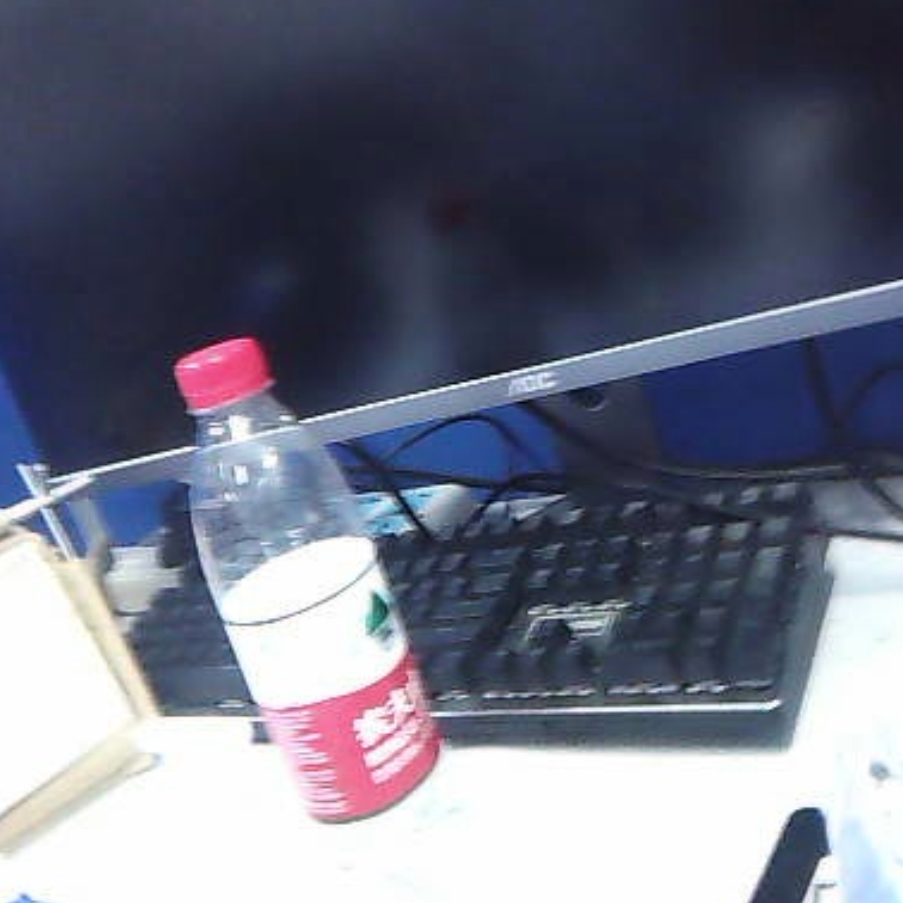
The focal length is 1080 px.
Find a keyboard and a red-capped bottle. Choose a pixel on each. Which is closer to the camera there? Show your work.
Keyboard: at (646, 619), depth: about 48.1 cm
Red-capped bottle: at (285, 548), depth: about 40.8 cm
Compare the depths: 40.8 < 48.1
Closer to the camera: red-capped bottle
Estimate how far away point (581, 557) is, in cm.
55.0
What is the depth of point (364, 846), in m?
0.430
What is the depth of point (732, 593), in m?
0.474
